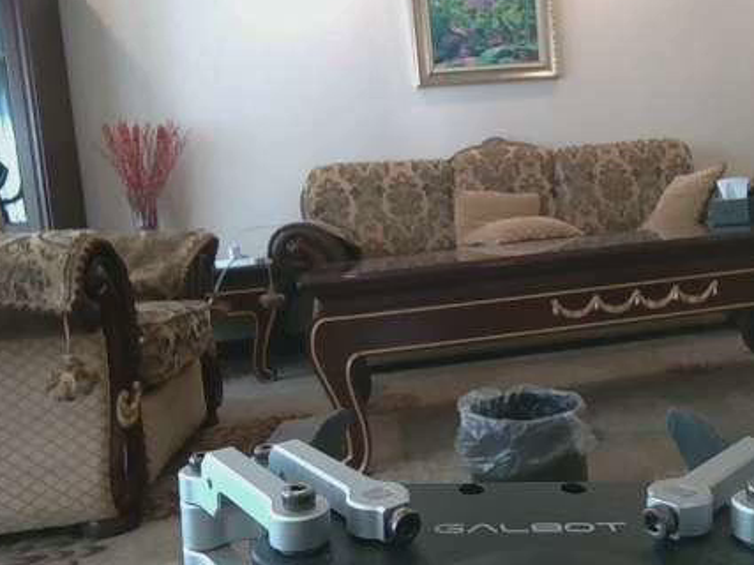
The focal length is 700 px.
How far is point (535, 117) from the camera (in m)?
3.93
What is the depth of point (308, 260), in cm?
283.4
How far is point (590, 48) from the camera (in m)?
3.96
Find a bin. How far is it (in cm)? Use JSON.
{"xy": [521, 433], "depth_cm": 118.4}
